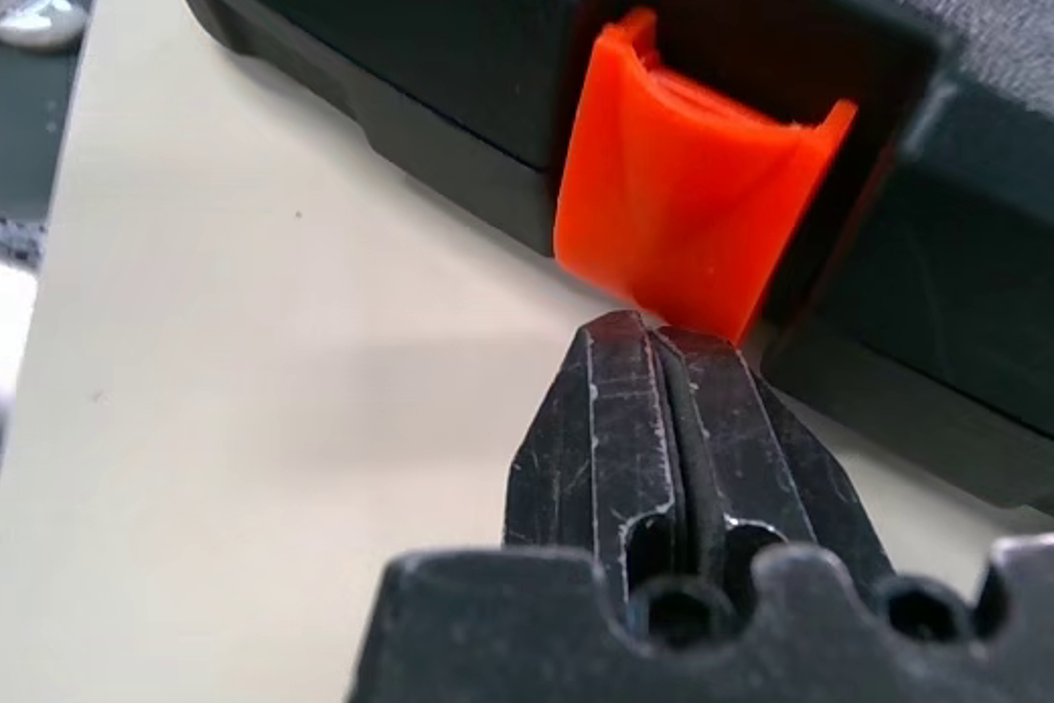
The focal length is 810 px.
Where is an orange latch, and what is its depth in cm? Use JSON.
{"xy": [700, 203], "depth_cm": 8.2}
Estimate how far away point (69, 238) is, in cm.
14.6
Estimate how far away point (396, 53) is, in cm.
10.8
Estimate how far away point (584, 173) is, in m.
0.091
